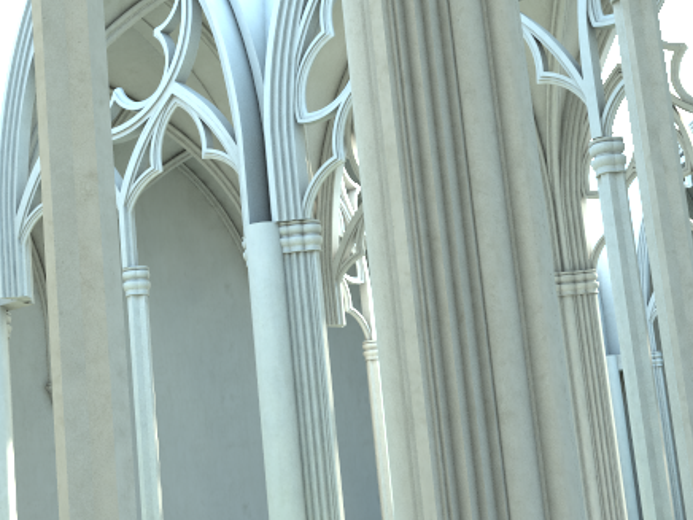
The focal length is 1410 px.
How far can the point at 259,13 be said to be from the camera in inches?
473

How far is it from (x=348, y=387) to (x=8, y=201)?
12.3 m

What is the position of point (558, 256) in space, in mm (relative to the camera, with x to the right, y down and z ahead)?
(2237, -34, 14793)

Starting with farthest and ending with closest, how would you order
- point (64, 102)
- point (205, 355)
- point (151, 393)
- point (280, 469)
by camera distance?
point (205, 355) → point (151, 393) → point (280, 469) → point (64, 102)

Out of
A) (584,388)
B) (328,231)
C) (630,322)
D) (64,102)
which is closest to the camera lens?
(64,102)

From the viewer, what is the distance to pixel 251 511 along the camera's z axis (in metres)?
22.2

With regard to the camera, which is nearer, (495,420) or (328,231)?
(495,420)

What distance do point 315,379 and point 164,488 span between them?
10519 mm

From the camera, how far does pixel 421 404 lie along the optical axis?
4311 millimetres

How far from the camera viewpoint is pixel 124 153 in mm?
19921

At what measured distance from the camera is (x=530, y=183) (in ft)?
14.8

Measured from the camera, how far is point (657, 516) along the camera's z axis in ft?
29.6

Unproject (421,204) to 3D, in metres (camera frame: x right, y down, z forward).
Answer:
(0.24, -0.18, 4.45)

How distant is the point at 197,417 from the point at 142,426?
9746mm

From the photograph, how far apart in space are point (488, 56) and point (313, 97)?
12161 millimetres

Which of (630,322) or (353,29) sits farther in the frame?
(630,322)

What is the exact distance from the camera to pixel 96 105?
11.0 ft

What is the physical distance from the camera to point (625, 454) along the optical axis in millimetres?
22872

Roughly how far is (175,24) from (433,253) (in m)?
8.27

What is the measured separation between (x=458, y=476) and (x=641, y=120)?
92.9 inches

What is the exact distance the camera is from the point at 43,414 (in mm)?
19332

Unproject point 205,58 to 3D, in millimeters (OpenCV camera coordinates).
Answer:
(-1633, -2350, 16408)
